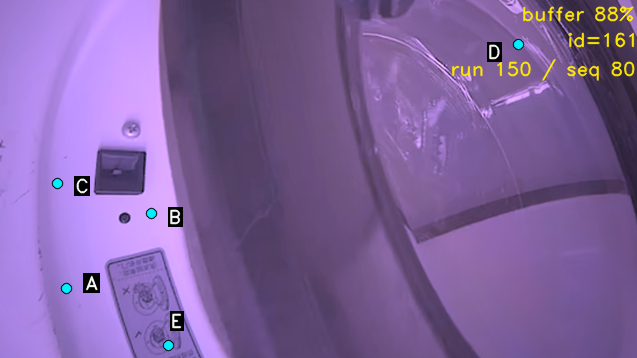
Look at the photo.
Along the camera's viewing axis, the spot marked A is 250 millimeters out.
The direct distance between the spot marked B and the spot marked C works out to 41 millimeters.
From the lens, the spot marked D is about 417 millimeters away.
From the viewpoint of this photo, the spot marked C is 260 millimeters away.
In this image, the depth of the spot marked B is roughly 277 millimeters.
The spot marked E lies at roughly 264 millimeters from the camera.
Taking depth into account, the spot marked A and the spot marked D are 338 millimeters apart.
